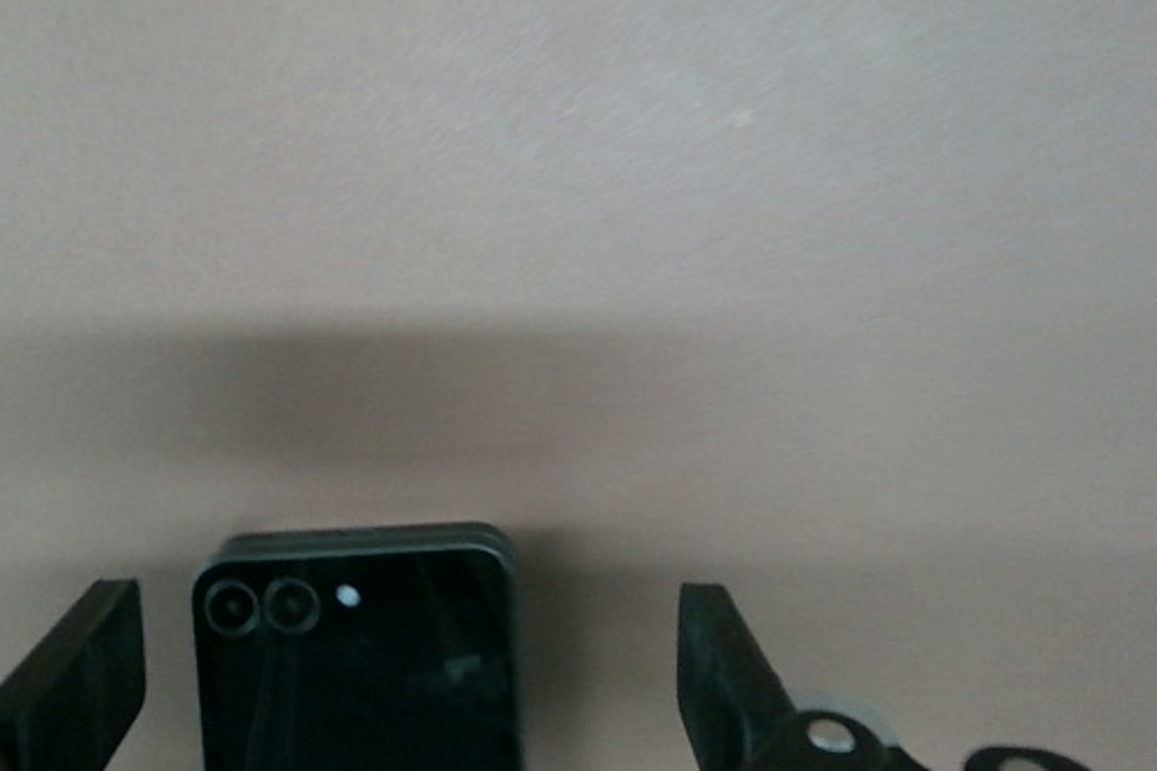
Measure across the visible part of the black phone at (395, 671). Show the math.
True size ≈ 6.5 cm
Endpoints: (201, 681), (516, 666)
Size in the image = √((516 - 201)² + (681 - 666)²) = 315 px
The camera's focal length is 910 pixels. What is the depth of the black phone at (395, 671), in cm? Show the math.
Distance from the camera = focal length · true size / size in the image = 910 · 6.5 / 315 = 18.8 cm
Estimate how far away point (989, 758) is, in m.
0.099
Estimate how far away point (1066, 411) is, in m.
0.201
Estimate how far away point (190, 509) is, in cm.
20.8
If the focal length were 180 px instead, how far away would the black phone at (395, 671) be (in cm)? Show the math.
Distance from the camera = focal length · true size / size in the image = 180 · 6.5 / 315 = 3.7 cm
